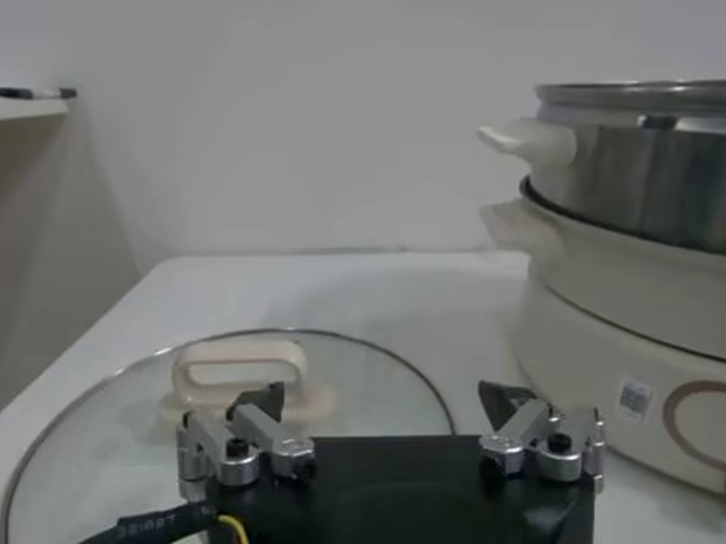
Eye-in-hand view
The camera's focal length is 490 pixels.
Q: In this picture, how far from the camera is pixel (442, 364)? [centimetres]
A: Roughly 41.5 cm from the viewpoint.
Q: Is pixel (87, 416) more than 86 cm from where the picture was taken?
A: Nope
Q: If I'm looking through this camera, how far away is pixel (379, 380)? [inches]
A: Maybe 15.3 in.
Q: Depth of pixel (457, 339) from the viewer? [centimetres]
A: Depth: 45.2 cm.
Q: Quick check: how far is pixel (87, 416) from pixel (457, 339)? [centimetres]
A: roughly 31.0 cm
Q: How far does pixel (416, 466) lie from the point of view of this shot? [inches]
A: About 6.3 in.
